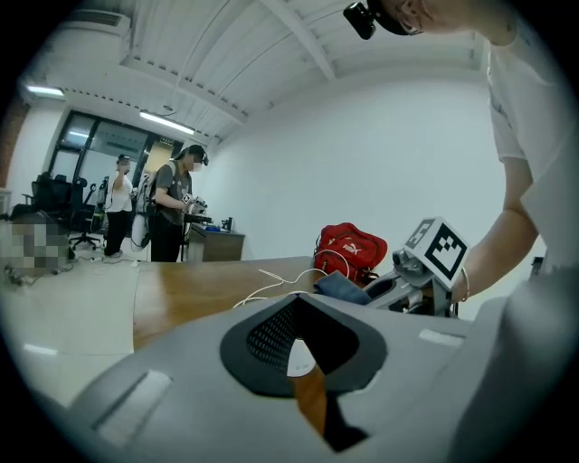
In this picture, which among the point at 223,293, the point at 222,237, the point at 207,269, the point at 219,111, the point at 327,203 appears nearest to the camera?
the point at 223,293

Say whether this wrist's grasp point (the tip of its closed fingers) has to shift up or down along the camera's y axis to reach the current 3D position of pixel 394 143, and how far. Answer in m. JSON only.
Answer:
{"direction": "up", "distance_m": 0.697}

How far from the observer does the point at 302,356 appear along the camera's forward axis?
19.4 cm

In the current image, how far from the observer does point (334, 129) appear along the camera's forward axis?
3.571 ft

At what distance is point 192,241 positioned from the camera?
1.591m

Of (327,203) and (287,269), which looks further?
(327,203)

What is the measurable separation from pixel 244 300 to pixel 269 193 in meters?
1.310

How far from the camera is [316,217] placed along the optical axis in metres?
1.114

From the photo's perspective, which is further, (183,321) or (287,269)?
(287,269)

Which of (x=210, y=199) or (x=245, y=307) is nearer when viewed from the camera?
(x=245, y=307)

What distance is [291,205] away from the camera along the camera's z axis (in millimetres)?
1272

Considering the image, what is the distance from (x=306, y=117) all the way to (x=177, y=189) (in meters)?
1.538

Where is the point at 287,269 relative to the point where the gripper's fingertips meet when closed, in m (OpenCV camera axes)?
(-0.035, 0.136, 0.531)

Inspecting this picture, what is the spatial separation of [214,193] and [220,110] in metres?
1.555

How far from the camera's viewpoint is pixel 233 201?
1.913 meters

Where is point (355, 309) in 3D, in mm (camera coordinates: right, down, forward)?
(39, 50, 74)

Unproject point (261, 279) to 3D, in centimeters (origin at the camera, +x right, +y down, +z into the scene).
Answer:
(-10.9, 17.8, 46.1)

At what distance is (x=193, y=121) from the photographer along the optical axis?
225.3 cm

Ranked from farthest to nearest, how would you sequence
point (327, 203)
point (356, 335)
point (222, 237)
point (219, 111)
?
point (219, 111), point (222, 237), point (327, 203), point (356, 335)

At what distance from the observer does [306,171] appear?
122.0 cm

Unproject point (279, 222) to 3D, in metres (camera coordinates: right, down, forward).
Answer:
(-0.136, -0.077, 1.341)

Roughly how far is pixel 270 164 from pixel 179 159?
3.203 feet

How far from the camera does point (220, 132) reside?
2722 millimetres

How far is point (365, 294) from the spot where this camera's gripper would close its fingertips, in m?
0.136

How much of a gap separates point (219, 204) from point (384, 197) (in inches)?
93.57

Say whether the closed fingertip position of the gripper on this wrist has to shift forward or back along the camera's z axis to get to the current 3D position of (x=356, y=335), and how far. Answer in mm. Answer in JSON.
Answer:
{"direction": "back", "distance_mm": 51}

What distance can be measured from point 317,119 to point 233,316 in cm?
170.4
